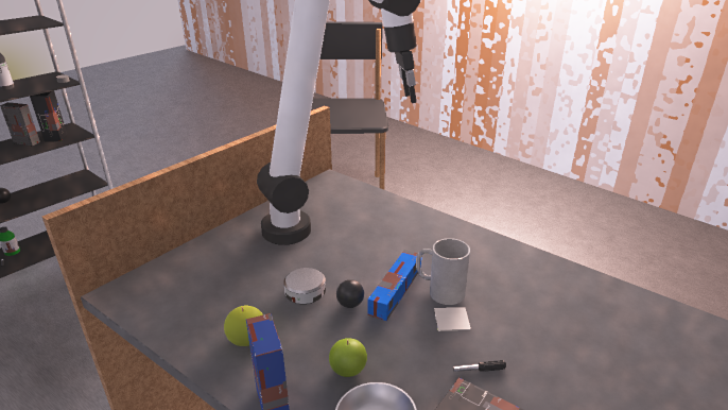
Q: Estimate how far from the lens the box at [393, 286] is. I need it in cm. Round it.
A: The distance from the camera to the box at [393, 286] is 111 centimetres.
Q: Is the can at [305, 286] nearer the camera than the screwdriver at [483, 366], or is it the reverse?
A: Between the can at [305, 286] and the screwdriver at [483, 366], the one closer to the camera is the screwdriver.
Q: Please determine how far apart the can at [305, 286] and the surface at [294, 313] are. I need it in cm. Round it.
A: In the real scene, the can at [305, 286] and the surface at [294, 313] are separated by 6 centimetres, point to point.
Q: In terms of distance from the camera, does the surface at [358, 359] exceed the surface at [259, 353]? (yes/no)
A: yes
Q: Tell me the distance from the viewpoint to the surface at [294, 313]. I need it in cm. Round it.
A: Looking through the camera, the surface at [294, 313] is about 111 centimetres away.
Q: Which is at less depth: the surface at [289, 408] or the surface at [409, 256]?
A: Between the surface at [289, 408] and the surface at [409, 256], the one closer to the camera is the surface at [289, 408].
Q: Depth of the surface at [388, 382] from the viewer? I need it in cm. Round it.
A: Looking through the camera, the surface at [388, 382] is about 95 centimetres away.
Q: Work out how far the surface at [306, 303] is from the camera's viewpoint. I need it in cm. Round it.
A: The depth of the surface at [306, 303] is 113 centimetres.
